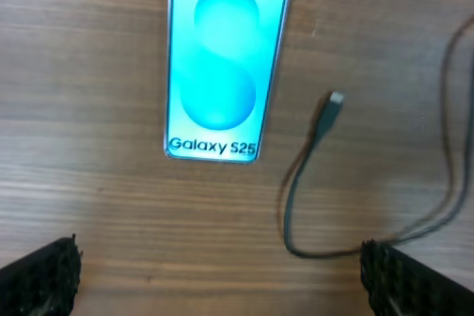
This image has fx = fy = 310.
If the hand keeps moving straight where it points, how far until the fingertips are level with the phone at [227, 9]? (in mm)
131 mm.
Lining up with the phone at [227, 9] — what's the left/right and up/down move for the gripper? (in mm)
Right by 1 mm / up by 66 mm.
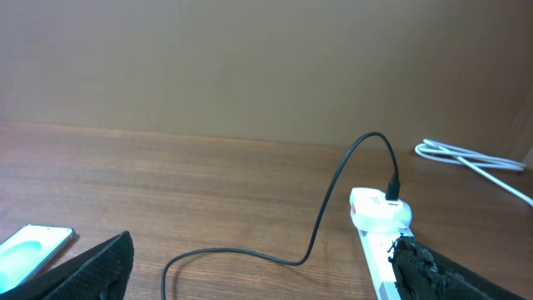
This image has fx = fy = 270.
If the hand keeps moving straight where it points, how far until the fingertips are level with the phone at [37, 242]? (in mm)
170 mm.
